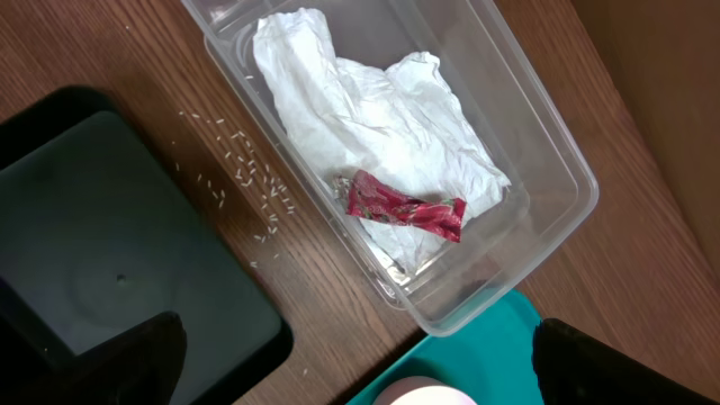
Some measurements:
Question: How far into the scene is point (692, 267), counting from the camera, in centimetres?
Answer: Depth: 45.1 centimetres.

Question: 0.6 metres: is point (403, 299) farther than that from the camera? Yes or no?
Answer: no

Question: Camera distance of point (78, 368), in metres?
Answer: Estimated at 0.064 metres.

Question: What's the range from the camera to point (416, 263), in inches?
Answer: Around 14.0 inches.

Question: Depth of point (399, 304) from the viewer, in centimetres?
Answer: Estimated at 36.7 centimetres.

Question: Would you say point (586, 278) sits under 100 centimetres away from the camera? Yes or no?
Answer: yes

